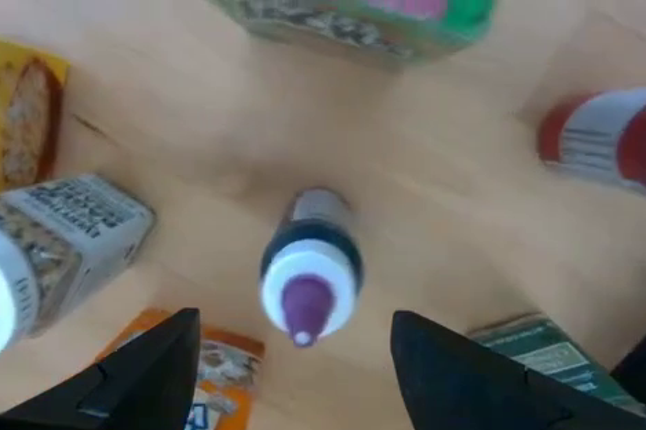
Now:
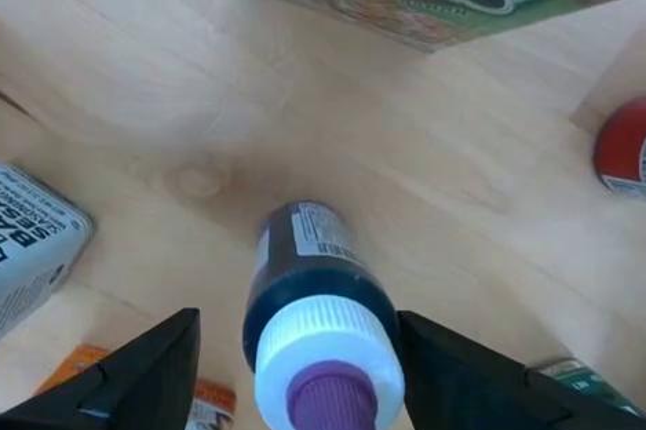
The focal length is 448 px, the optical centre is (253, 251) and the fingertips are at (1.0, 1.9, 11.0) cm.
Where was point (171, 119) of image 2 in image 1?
[211, 135]
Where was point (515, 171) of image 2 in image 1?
[476, 161]
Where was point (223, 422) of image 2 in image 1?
[253, 363]
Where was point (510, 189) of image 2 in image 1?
[473, 175]
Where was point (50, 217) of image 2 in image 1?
[124, 209]
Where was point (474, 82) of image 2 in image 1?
[437, 93]
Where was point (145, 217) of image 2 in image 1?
[193, 209]
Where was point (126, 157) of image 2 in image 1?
[178, 166]
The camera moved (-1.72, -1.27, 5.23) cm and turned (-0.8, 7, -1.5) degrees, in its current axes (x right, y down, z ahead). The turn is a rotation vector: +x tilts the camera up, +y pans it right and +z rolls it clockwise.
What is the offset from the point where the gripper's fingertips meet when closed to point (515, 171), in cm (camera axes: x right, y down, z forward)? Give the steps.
In image 1: (476, 161)
Lens distortion: small
Without the rotation = (476, 161) rotated by (0.8, -7, 1.5) degrees = (414, 164)
Disparity in x = 414 - 515 = -101 px
Pixels from centre = 414 - 253 = 161 px
Depth = (focal length · move right - pixels from centre · move ahead) / disparity = (448 · (-1.72) - 161 · 5.23) / (-101) = (-770.56 - 842.03) / (-101) = -1612.59 / (-101) = 16.0 cm
Right of the camera = (x - centre x) · depth / focal length = (515 - 253) · 16.0 / 448 = 9.4 cm
Down from the camera = (y - centre y) · depth / focal length = (171 - 251) · 16.0 / 448 = -2.9 cm
Offset = (right, down, depth) - fingertips = (9.4, -2.9, 16.0) - (1.0, 1.9, 11.0) = (8.4, -4.8, 5.0) cm
Between the fingers? no
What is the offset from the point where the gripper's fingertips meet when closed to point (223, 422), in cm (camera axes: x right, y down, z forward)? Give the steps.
In image 1: (253, 363)
Lens distortion: small
Without the rotation = (253, 363) rotated by (0.8, -7, 1.5) degrees = (195, 356)
Disparity in y = 356 - 422 = -66 px
Pixels from centre = 356 - 251 = 105 px
Depth = (focal length · move down - pixels from centre · move ahead) / disparity = (448 · (-1.27) - 105 · 5.23) / (-66) = (-568.96 - 549.15) / (-66) = -1118.11 / (-66) = 16.9 cm
Right of the camera = (x - centre x) · depth / focal length = (223 - 253) · 16.9 / 448 = -1.1 cm
Down from the camera = (y - centre y) · depth / focal length = (422 - 251) · 16.9 / 448 = 6.5 cm
Offset = (right, down, depth) - fingertips = (-1.1, 6.5, 16.9) - (1.0, 1.9, 11.0) = (-2.1, 4.6, 5.9) cm
Between the fingers? no
